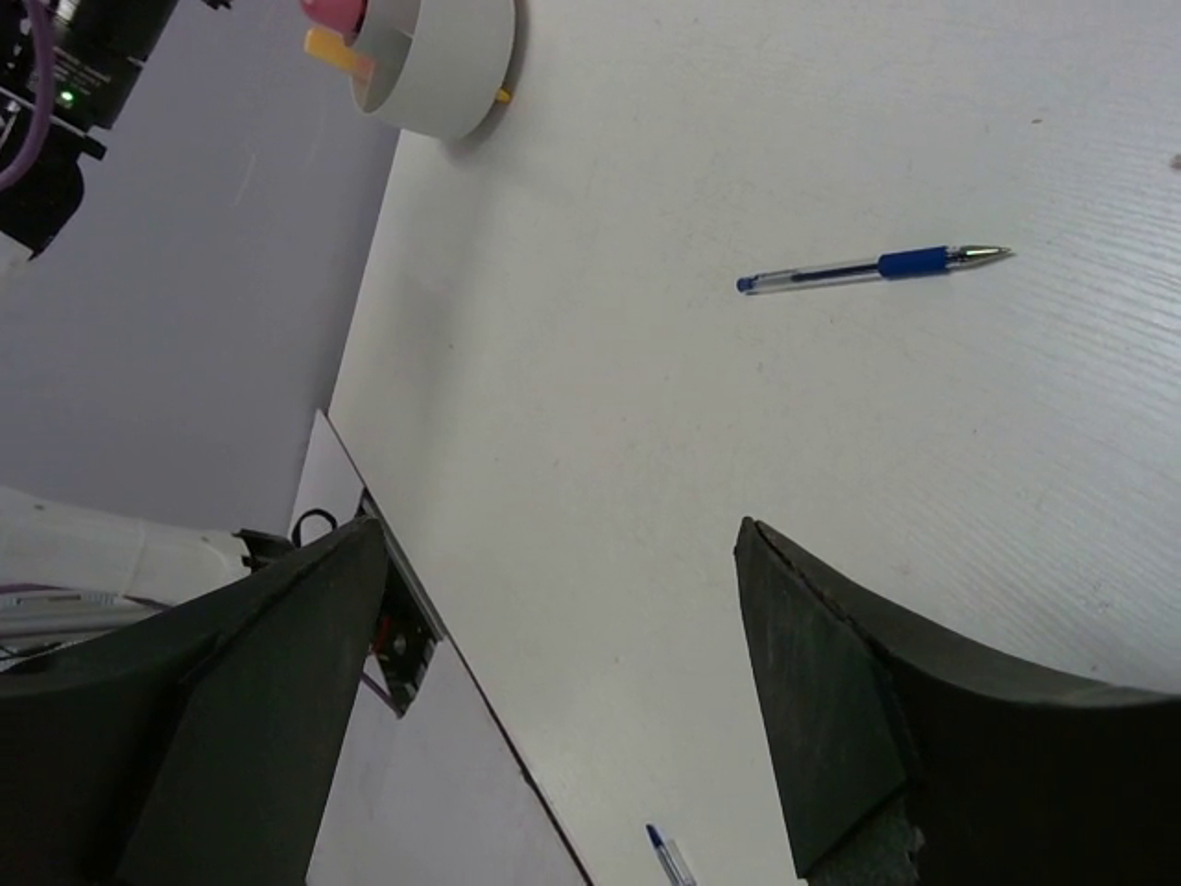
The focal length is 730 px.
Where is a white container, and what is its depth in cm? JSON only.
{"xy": [436, 78], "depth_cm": 55.4}
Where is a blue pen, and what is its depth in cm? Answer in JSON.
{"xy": [936, 259], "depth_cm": 30.9}
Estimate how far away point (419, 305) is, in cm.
71.9
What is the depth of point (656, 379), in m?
0.448
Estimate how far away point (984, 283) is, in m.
0.298
